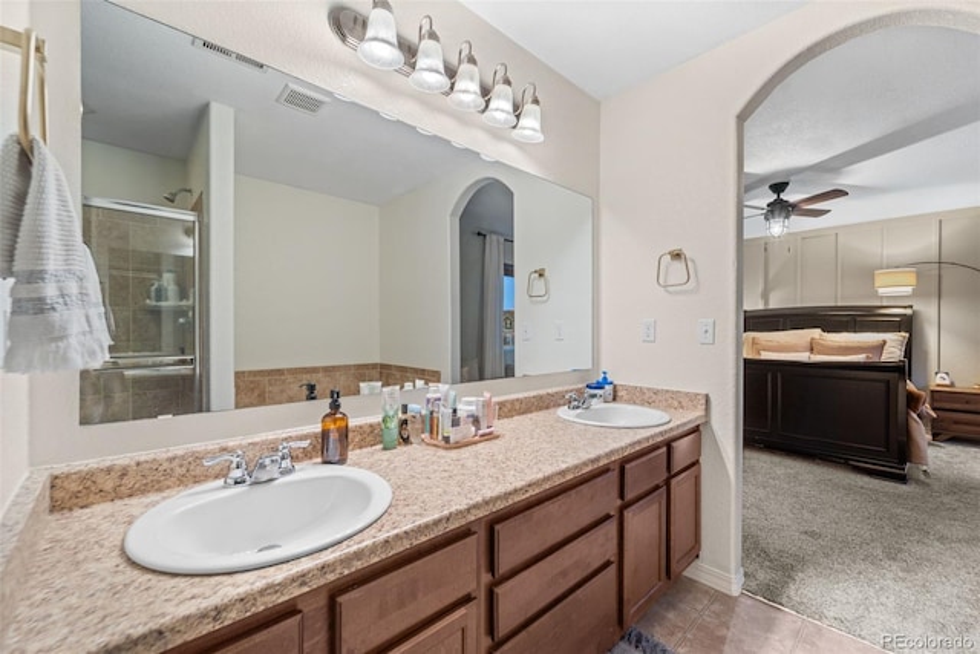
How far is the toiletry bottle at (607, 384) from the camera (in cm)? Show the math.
Edge pixels: (603, 370), (611, 402)
True span ≈ 17.5 cm
Span in pixels = sqrt((611 - 603)^2 + (402 - 370)^2) = 33 px
Focal length ≈ 430 px
Distance from the camera = focal length * true span / span in pixels = 430 * 17.5 / 33 = 228.0 cm
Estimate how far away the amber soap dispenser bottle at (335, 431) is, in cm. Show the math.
Edge pixels: (335, 388), (334, 464)
True span ≈ 21.4 cm
Span in pixels = sqrt((335 - 334)^2 + (464 - 388)^2) = 76 px
Distance from the camera = focal length * true span / span in pixels = 430 * 21.4 / 76 = 121.1 cm
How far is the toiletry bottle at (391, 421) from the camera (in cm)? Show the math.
Edge pixels: (391, 385), (389, 450)
True span ≈ 20.9 cm
Span in pixels = sqrt((391 - 389)^2 + (450 - 385)^2) = 65 px
Distance from the camera = focal length * true span / span in pixels = 430 * 20.9 / 65 = 138.3 cm
